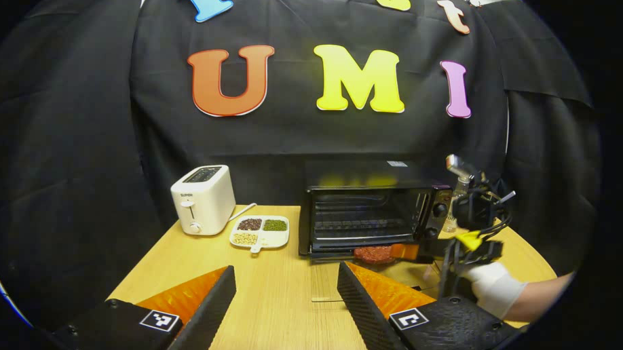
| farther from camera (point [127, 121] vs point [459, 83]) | point [459, 83] |
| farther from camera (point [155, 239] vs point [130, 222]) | point [155, 239] |
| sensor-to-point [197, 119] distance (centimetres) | 63.0 |
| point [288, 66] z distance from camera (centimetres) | 65.2 |
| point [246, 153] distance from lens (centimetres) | 69.4 |
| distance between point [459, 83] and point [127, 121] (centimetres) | 127.4 |
